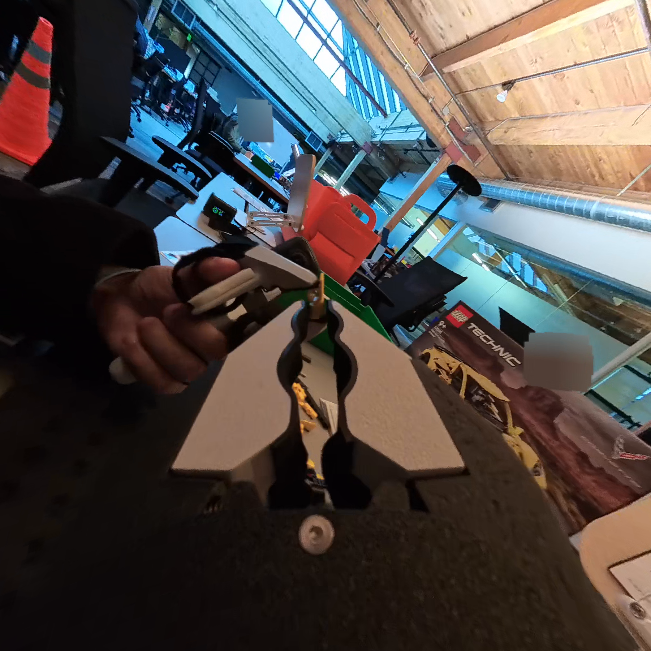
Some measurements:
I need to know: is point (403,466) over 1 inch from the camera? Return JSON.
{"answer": true}
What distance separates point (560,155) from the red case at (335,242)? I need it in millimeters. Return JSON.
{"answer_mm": 4982}
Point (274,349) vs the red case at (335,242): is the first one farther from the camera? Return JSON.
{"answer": false}
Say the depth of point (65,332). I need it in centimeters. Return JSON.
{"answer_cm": 22.7}
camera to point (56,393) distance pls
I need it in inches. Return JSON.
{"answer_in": 7.5}
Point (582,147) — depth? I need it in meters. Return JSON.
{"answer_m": 3.842}
